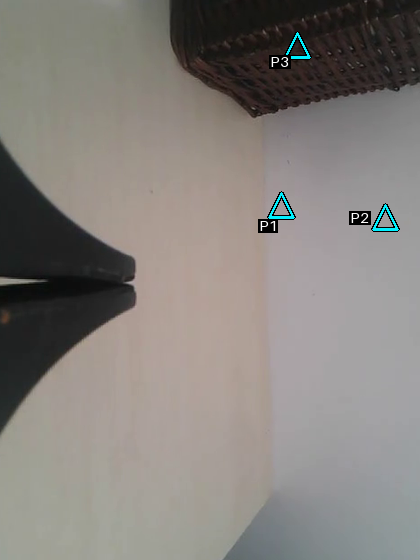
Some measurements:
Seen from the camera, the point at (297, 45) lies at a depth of 45 centimeters.
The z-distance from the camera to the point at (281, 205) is 70 centimeters.
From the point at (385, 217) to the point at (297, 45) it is 27 centimeters.
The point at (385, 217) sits 61 centimeters from the camera.
